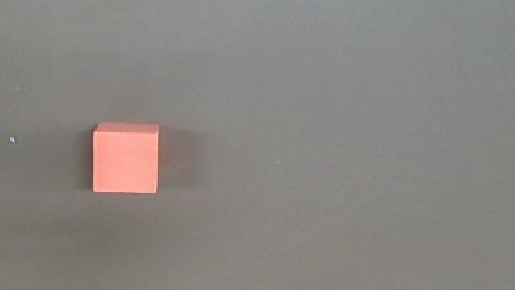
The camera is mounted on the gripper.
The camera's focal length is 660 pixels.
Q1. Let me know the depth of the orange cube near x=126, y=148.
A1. The camera is 63.7 centimetres from the orange cube near x=126, y=148.

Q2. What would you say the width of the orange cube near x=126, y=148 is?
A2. My estimate is 6.1 centimetres.

